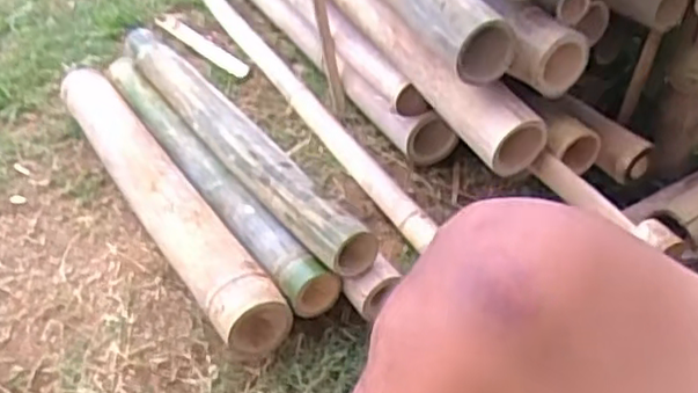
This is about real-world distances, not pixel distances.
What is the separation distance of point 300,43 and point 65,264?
1.887 ft

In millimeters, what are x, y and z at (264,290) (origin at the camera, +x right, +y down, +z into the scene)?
(-88, 98, 806)

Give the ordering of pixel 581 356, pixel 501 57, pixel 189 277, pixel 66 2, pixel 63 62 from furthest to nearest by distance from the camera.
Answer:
pixel 66 2 > pixel 63 62 > pixel 189 277 > pixel 501 57 > pixel 581 356

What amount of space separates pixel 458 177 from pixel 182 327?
422 mm

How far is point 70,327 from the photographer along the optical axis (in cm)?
89.4

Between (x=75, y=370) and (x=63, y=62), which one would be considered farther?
(x=63, y=62)

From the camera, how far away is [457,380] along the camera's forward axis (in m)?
0.378

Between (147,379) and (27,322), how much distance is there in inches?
6.81

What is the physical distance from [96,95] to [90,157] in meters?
0.103

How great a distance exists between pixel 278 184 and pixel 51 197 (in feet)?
1.342

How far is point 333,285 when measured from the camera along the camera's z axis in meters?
0.842

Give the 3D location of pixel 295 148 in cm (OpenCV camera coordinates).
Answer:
(-7.9, -7.0, 114.7)

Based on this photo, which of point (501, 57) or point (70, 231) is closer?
point (501, 57)

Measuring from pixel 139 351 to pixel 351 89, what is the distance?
50.3 cm

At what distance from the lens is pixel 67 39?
1523 millimetres

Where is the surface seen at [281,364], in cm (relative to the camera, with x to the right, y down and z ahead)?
(-7.4, 18.4, 84.8)

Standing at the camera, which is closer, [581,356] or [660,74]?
[581,356]

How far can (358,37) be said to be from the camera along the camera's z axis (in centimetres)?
107.2

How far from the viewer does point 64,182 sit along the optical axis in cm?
112.8

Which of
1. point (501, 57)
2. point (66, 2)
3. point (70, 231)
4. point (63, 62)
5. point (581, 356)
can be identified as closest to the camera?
point (581, 356)

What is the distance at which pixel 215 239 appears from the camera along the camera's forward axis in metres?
0.866

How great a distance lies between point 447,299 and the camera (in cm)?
38.0

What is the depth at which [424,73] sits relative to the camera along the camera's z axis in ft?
2.925
